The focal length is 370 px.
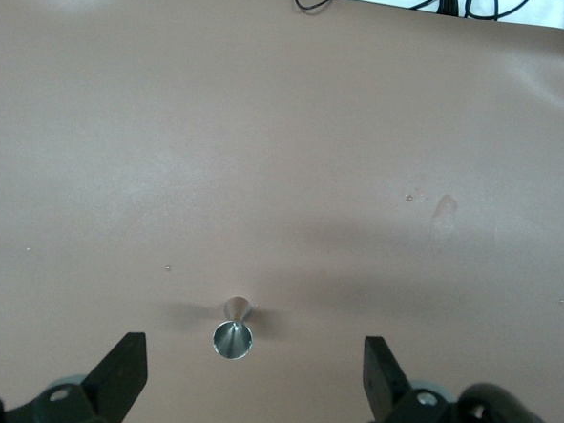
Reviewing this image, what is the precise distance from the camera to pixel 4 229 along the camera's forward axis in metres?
0.53

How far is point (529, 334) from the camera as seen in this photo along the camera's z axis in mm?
594

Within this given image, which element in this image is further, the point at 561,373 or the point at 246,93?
the point at 561,373

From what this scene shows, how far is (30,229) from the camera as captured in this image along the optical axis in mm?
534

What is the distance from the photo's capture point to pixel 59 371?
1.784 feet

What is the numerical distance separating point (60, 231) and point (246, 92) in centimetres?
34.3

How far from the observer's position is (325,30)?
1.817 ft

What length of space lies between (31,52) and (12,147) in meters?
0.14

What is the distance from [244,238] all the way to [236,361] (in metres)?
0.19

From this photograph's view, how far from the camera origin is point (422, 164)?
0.57 meters

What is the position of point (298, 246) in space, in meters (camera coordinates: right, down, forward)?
(0.025, 0.054, 0.563)

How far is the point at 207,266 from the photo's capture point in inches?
21.80

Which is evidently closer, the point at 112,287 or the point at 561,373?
the point at 112,287

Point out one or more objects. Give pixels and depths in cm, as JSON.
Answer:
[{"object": "metal cup", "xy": [233, 333], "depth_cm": 45.6}]

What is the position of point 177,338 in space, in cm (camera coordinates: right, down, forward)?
(-15.7, 19.2, 55.4)

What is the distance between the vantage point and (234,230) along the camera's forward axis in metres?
0.56

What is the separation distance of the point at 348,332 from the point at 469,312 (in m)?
0.20
